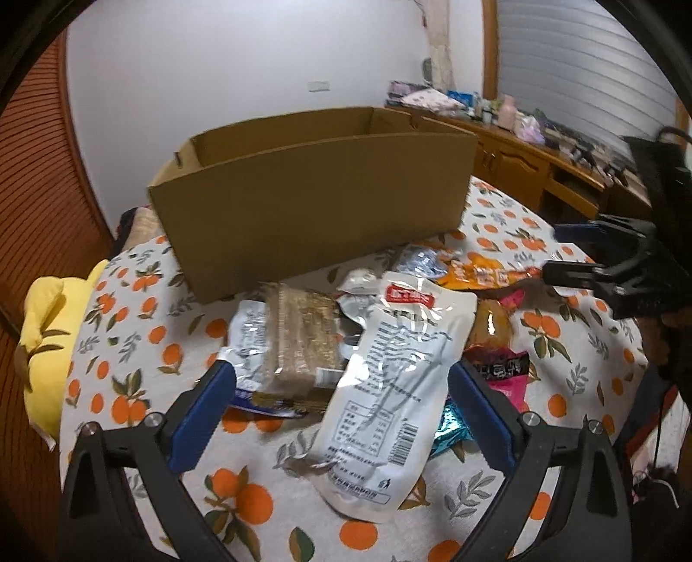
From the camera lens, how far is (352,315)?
0.621ft

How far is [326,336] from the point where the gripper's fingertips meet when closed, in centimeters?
4.1

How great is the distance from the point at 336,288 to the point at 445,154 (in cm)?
16.3

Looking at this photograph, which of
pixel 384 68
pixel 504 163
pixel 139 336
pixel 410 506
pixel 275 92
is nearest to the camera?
pixel 410 506

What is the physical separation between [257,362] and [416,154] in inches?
8.15

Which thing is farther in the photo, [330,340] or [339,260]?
[339,260]

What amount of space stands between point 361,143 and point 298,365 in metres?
0.16

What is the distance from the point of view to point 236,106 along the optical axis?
4.801 ft

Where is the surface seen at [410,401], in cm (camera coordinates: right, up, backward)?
(3.7, -6.5, -13.8)

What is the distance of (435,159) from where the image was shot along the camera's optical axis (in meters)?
0.22

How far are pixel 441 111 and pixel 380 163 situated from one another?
68.27 inches

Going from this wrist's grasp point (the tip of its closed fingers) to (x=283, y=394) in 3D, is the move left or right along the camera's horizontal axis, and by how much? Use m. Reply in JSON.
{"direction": "left", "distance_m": 0.034}

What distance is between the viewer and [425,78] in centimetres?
173.1

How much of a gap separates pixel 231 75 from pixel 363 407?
2083 mm

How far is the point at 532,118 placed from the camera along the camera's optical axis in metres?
0.95

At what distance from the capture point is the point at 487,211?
0.34m

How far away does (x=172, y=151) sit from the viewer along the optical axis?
145.2cm

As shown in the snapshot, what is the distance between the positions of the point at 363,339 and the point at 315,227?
0.10 m

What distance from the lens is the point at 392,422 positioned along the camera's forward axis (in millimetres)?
131

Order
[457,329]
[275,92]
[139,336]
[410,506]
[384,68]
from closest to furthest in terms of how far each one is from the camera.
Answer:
[410,506] < [457,329] < [139,336] < [275,92] < [384,68]

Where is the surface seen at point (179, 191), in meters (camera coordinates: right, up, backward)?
(-0.114, 0.066, -0.150)

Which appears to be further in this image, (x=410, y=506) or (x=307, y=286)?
(x=307, y=286)

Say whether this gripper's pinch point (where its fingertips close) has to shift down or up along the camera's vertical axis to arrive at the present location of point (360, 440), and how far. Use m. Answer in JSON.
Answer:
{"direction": "down", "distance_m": 0.046}

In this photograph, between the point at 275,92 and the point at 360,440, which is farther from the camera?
the point at 275,92

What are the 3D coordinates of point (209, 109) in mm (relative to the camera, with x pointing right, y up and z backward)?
(-953, 1255, -1387)

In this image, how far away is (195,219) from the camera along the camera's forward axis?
0.17 m

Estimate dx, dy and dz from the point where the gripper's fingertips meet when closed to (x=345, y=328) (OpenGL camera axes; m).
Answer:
(0.001, 0.006, -0.055)
